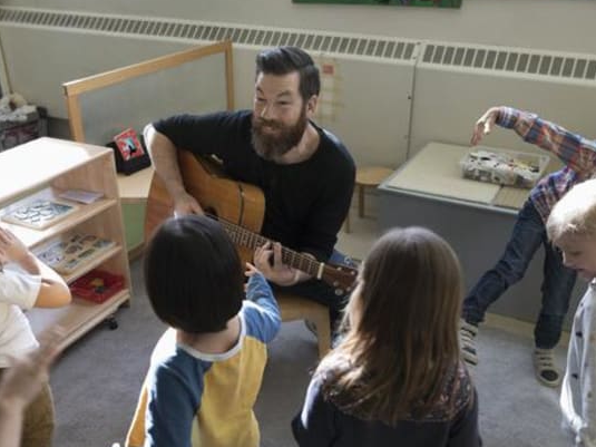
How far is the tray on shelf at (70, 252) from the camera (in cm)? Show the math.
Edges: (35, 253), (114, 243)
Real size ≈ 32.3 cm
Size in pixels = √((114 − 35)² + (253 − 243)²) = 80 px
Focal length ≈ 640 px
Depth = focal length × real size / size in pixels = 640 × 32.3 / 80 = 258.4 cm
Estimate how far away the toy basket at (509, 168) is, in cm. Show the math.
Edges: (459, 162), (544, 172)
Real size ≈ 35.5 cm
Size in pixels = √((544 − 459)² + (172 − 162)²) = 86 px
Depth = focal length × real size / size in pixels = 640 × 35.5 / 86 = 264.2 cm
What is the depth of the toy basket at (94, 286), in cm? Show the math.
Edges: (75, 299), (117, 273)
Real size ≈ 20.8 cm
Size in pixels = √((117 − 75)² + (299 − 273)²) = 49 px
Depth = focal length × real size / size in pixels = 640 × 20.8 / 49 = 271.7 cm
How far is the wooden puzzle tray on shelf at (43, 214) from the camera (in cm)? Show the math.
Edges: (1, 218), (75, 206)
Real size ≈ 28.2 cm
Size in pixels = √((75 − 1)² + (218 − 206)²) = 75 px
Depth = focal length × real size / size in pixels = 640 × 28.2 / 75 = 240.6 cm
